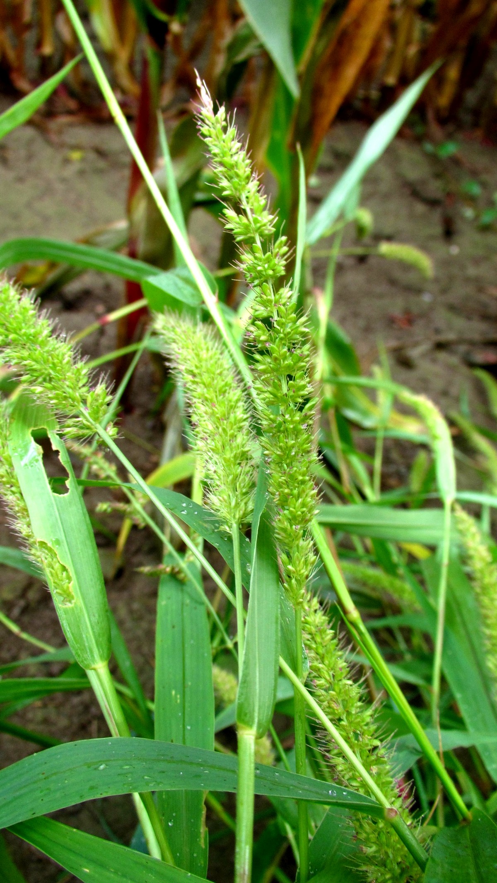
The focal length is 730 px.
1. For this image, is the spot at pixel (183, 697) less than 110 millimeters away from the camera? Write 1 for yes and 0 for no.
0
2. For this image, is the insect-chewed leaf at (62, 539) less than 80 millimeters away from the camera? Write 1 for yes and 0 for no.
0
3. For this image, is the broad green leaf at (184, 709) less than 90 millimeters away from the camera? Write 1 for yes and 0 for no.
0
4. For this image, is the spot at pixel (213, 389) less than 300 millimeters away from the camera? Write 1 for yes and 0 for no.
1
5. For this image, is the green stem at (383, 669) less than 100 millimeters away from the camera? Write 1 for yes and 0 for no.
0
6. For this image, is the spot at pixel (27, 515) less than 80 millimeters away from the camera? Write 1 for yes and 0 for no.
0
